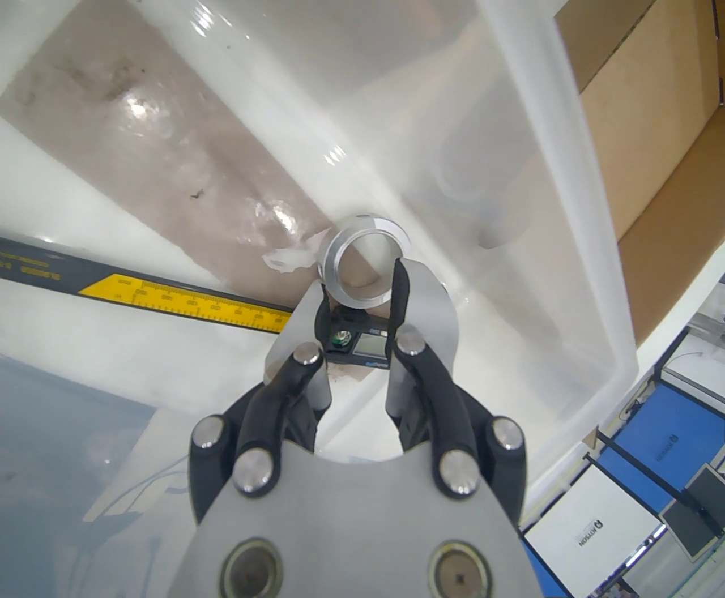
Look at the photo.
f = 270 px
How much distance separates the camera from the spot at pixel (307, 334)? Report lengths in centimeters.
Roughly 9.7cm from the viewpoint.
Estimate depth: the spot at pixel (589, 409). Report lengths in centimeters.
Somewhere near 12.3cm.
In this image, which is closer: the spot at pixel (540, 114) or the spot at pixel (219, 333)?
The spot at pixel (540, 114) is the nearer one.
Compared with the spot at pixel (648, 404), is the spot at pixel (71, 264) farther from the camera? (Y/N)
N
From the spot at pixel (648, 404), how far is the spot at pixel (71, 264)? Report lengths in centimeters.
It's about 484.1cm.
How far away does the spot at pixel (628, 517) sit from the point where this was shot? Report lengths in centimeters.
The camera is 250.9cm from the spot at pixel (628, 517).
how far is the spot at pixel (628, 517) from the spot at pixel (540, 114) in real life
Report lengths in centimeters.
roughly 445.5cm
